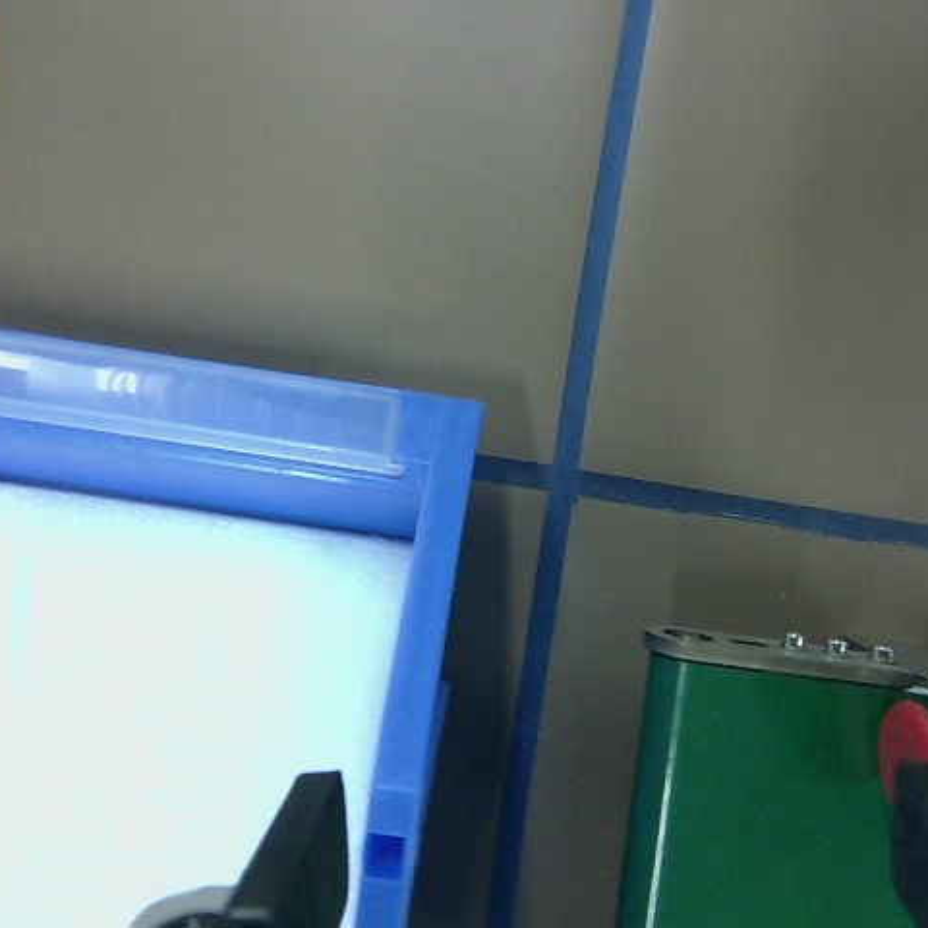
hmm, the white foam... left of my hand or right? left
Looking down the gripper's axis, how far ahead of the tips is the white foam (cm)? around 14.2 cm
